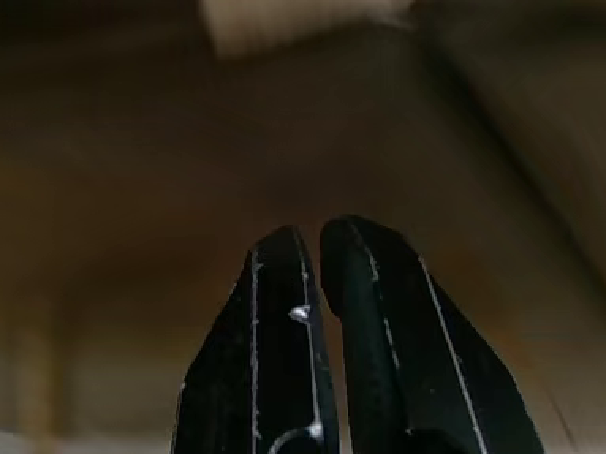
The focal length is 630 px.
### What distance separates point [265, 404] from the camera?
6.3 centimeters.

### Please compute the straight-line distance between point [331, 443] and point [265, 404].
0.8 centimeters.

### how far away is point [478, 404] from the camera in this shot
6.5 centimeters.

